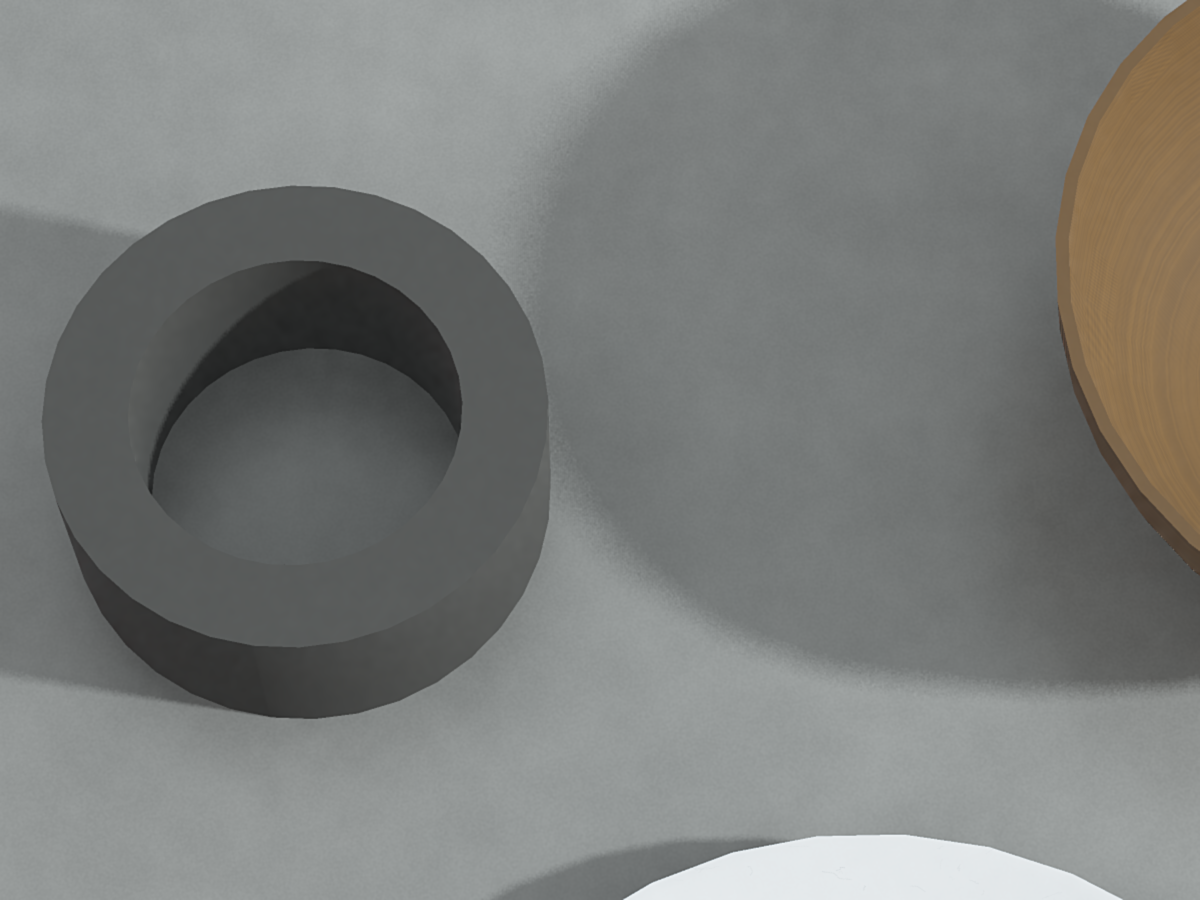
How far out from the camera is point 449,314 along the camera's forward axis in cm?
82.3

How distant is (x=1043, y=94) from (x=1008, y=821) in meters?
0.192

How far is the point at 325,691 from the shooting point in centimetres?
81.9

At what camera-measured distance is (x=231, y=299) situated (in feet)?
2.750

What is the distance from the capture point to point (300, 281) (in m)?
0.839

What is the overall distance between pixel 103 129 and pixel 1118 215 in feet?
0.831

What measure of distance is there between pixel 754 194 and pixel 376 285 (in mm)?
110

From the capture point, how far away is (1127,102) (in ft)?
2.731

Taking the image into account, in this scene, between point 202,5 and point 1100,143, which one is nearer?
point 1100,143

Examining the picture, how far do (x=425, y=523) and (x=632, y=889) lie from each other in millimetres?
97

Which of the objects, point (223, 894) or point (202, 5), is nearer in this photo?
point (223, 894)

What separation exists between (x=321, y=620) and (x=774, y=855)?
0.114m

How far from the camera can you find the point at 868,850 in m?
0.804

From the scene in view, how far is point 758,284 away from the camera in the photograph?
0.880 metres

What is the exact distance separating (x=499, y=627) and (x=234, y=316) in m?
0.097

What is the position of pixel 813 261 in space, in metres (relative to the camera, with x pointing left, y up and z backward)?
(-0.053, 0.046, -0.882)

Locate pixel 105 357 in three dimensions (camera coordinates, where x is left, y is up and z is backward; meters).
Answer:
(0.113, 0.021, -0.819)

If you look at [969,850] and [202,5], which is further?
[202,5]

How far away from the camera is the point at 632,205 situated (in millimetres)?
889

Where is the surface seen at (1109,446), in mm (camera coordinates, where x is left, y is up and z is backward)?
(-112, 1, -787)

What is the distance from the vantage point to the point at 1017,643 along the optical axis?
842 millimetres
